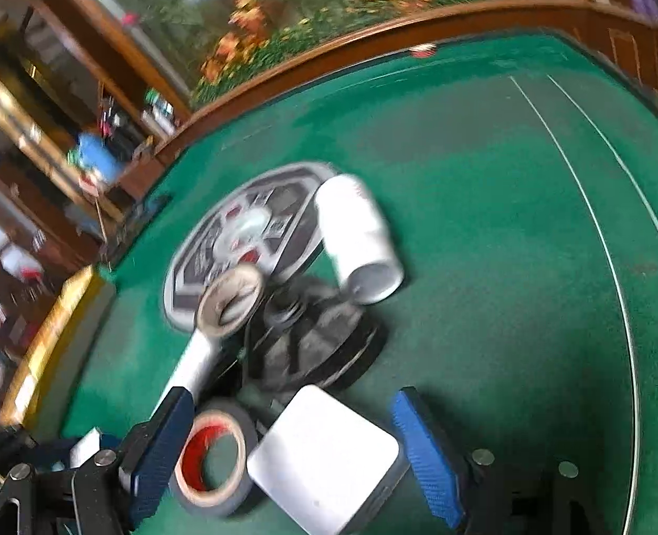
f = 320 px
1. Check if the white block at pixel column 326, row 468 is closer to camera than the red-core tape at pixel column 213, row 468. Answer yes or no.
Yes.
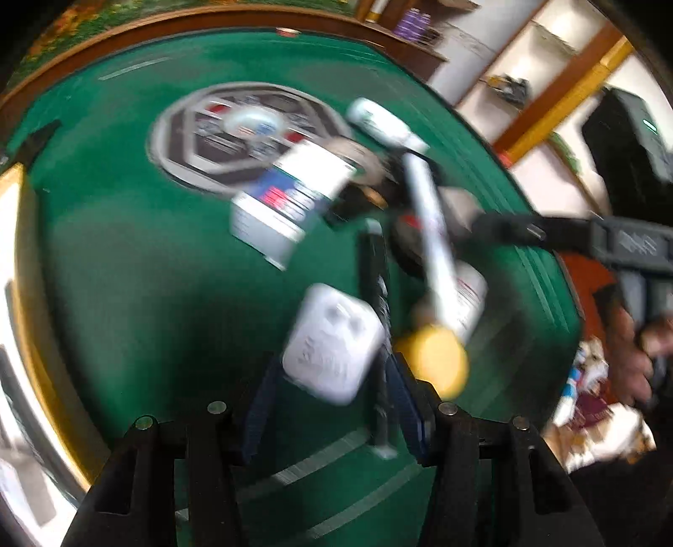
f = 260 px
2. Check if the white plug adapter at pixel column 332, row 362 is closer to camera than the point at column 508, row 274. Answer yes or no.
Yes.
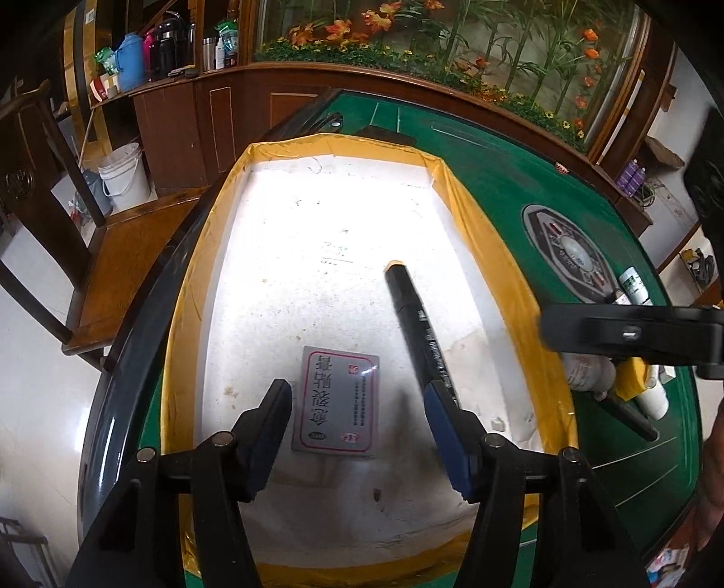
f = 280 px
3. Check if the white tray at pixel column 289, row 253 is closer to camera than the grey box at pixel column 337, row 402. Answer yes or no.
No.
